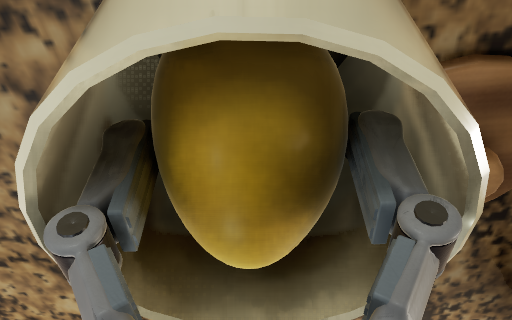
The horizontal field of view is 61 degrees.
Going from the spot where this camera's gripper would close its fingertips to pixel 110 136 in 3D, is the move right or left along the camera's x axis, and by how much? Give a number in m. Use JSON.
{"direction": "left", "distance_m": 0.037}

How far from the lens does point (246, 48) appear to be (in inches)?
3.59

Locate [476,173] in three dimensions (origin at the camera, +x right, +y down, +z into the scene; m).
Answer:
(0.045, 0.003, 0.088)

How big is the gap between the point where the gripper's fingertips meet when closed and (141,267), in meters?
0.051

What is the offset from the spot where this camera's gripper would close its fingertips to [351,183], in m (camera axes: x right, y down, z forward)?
(0.035, 0.011, 0.037)

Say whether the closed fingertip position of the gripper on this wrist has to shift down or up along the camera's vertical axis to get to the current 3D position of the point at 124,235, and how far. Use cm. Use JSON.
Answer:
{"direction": "down", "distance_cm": 2.0}

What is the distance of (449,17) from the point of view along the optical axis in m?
0.193

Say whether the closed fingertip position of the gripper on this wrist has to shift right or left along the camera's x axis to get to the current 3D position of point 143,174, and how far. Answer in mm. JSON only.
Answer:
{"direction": "left", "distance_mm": 27}

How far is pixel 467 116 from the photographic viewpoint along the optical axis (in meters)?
0.079

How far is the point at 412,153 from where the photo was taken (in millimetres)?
129

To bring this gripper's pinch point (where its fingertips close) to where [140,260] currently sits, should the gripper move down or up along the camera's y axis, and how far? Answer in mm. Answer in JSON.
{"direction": "down", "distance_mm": 34}

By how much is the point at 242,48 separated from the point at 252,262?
55 millimetres

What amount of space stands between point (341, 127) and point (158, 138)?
0.146 ft

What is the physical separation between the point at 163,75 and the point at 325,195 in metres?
0.050

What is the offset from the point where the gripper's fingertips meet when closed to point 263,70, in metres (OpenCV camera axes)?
(0.003, -0.016, -0.030)

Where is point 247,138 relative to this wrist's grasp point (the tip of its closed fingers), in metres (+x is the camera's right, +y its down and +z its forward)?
(-0.001, -0.002, -0.031)

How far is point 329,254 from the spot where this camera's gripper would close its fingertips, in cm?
4.9

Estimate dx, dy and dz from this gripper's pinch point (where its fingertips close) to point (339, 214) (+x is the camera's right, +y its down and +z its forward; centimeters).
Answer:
(3.0, 2.2, 3.3)

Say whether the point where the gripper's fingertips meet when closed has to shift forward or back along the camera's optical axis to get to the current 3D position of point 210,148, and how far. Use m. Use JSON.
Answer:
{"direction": "back", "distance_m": 0.029}

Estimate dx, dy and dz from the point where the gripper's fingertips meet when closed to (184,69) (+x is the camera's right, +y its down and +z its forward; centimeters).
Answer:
(-1.4, -1.7, -2.6)
